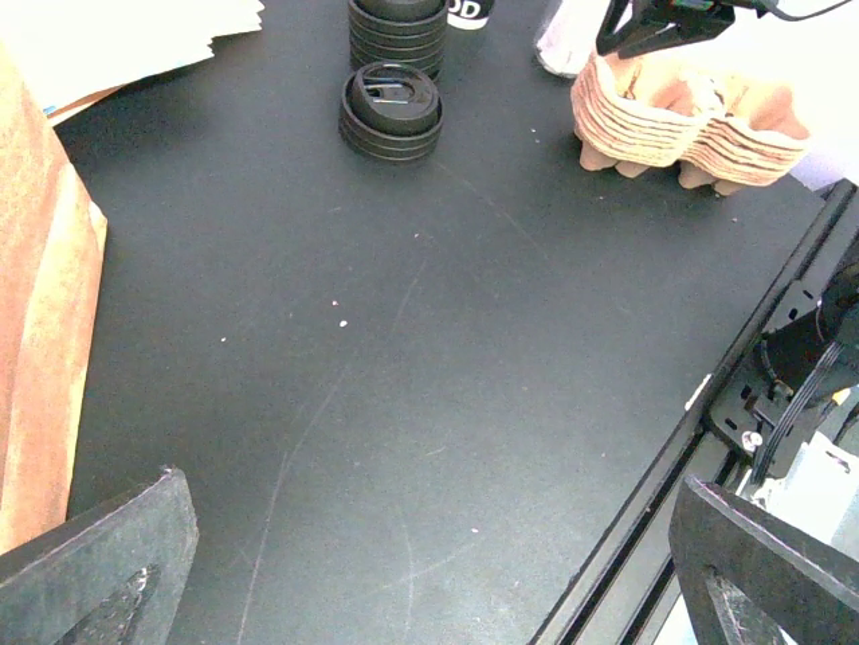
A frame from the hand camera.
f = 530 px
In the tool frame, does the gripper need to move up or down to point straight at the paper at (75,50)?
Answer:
Up.
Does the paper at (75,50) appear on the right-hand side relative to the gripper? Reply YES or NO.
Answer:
NO.
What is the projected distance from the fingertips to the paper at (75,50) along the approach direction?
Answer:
Roughly 0.342 m.
